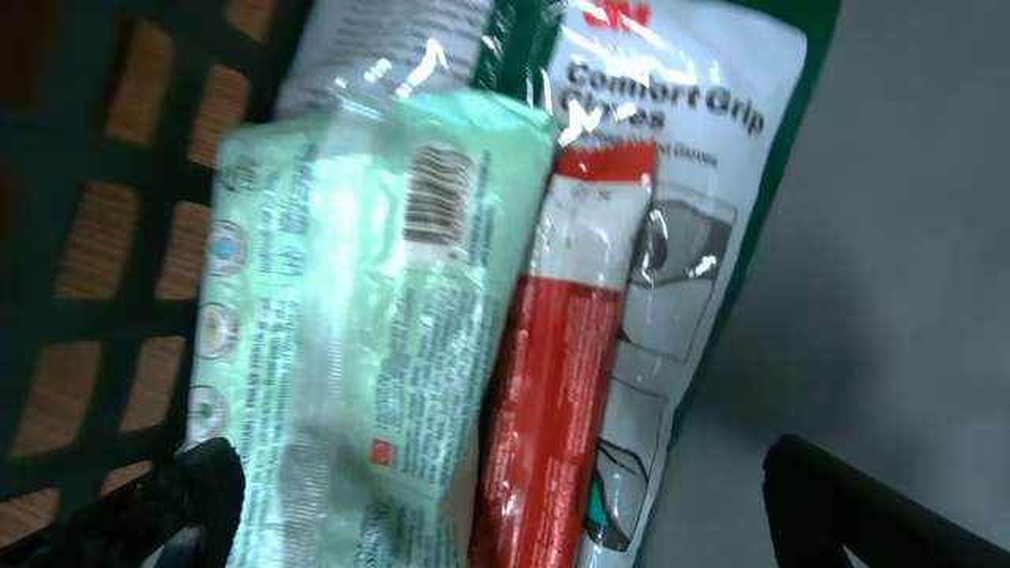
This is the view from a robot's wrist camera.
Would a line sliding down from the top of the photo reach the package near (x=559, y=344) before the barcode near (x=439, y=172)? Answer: no
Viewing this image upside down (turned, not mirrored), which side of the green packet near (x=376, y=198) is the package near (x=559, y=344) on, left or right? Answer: left
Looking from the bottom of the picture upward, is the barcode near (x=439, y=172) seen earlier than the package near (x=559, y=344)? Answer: no
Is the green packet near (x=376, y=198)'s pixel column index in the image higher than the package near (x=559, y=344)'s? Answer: no
